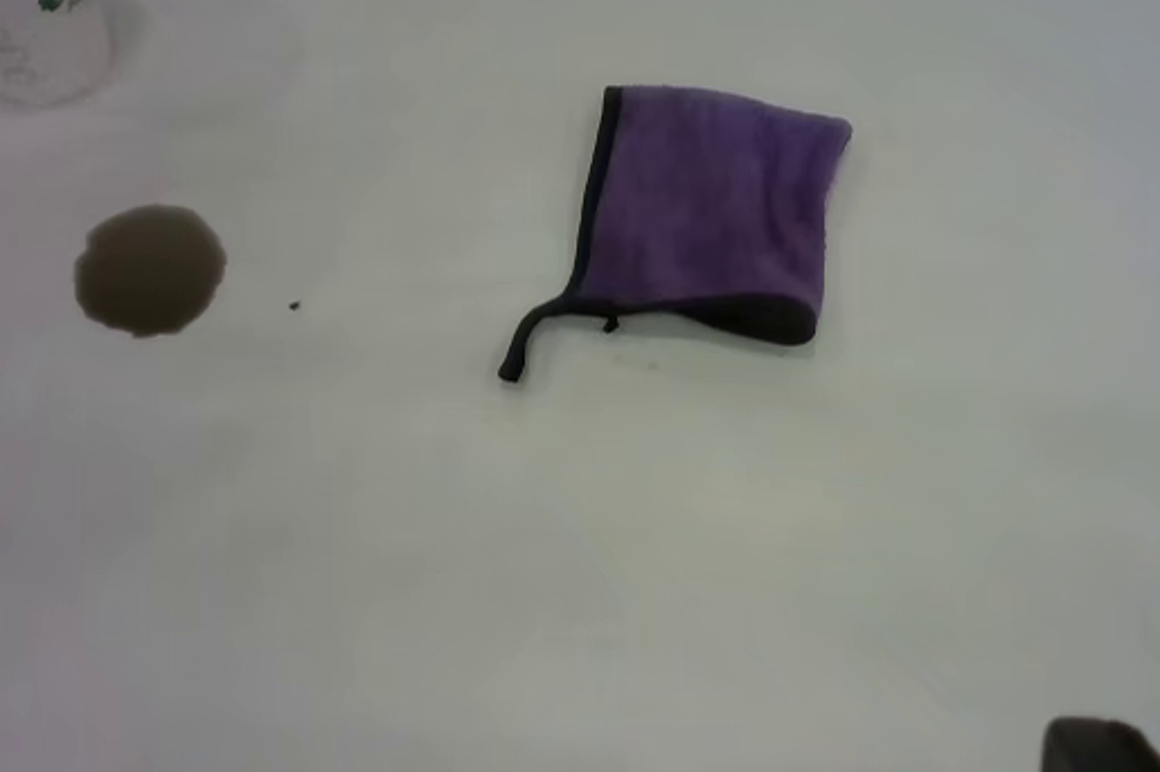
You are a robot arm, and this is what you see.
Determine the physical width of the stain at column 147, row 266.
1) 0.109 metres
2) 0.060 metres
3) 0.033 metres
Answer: 2
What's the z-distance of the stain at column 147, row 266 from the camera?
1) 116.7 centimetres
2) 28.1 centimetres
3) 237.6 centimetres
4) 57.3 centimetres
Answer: 4
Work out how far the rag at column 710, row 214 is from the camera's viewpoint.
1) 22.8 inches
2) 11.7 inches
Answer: 1
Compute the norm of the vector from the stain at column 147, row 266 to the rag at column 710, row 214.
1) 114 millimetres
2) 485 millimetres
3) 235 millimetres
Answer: 3
